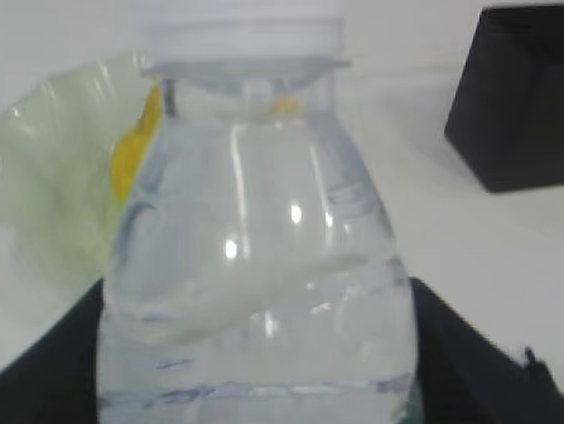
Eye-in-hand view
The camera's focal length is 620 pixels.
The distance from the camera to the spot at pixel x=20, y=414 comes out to 7.5 centimeters.
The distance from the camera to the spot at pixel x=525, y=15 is 44.1 centimeters.
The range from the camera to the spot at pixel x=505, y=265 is 39.4 centimeters.
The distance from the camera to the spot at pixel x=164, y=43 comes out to 12.4 centimeters.
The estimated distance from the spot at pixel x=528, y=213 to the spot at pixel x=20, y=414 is 40.9 centimeters.
